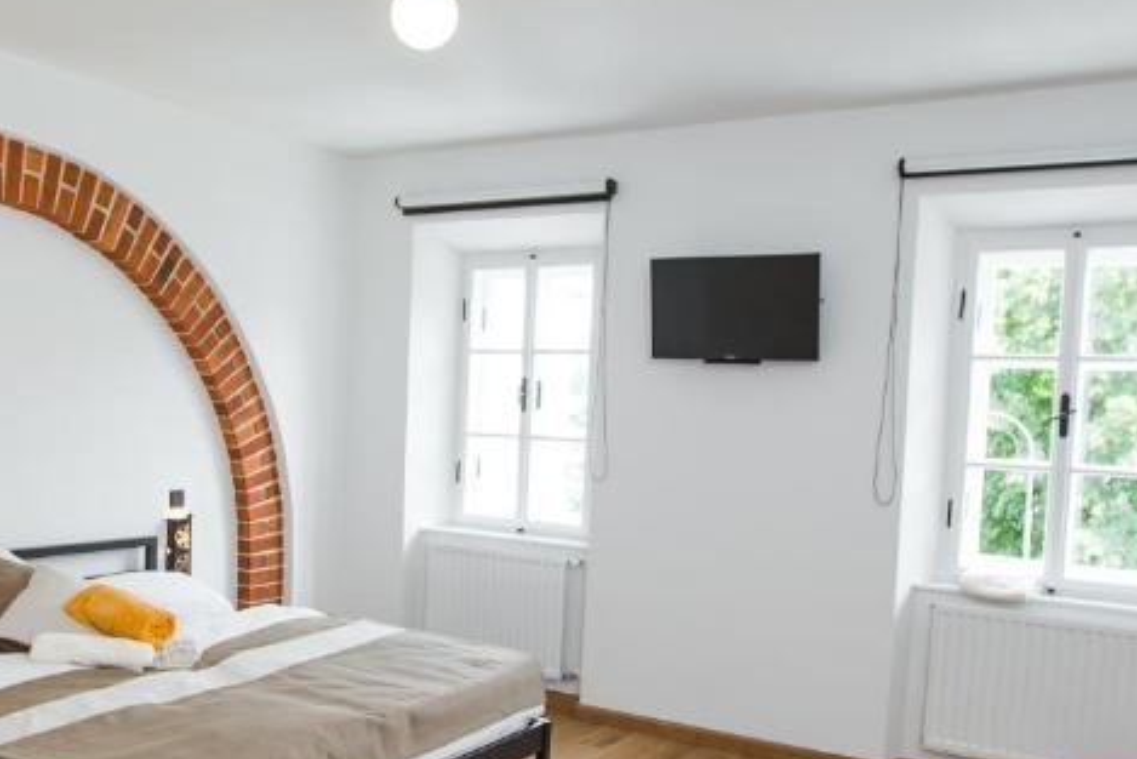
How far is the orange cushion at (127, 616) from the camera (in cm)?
370.5
